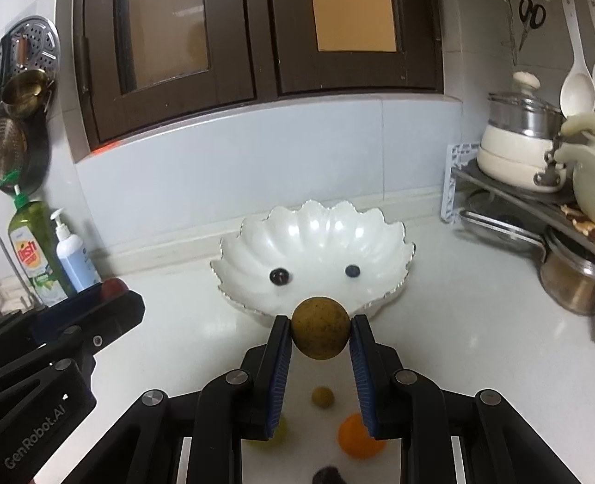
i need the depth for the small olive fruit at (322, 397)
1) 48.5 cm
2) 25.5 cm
2
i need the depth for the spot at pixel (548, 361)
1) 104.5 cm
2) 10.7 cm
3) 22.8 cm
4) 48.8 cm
3
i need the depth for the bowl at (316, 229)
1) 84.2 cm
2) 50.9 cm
2
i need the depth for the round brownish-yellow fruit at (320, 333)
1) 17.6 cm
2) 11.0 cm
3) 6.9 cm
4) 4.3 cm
2
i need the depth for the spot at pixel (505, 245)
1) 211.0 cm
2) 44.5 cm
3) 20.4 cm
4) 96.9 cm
2
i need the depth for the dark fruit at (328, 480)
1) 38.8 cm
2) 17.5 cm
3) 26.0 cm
2
